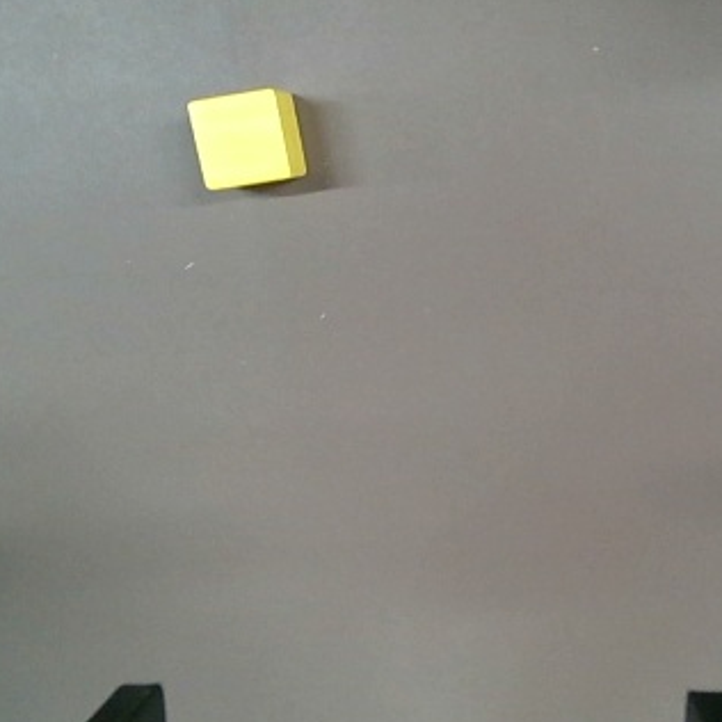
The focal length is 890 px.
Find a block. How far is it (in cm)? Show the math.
Location: (247, 140)
Edge pixels: (196, 149), (299, 130)
Span in the image = sqrt((299 - 196)^2 + (149 - 130)^2) = 105 px
True span: about 5.9 cm
Depth = focal length * true span / span in the image = 890 * 5.9 / 105 = 50.0 cm
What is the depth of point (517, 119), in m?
0.54
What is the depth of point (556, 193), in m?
0.55
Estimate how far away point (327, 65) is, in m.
0.53
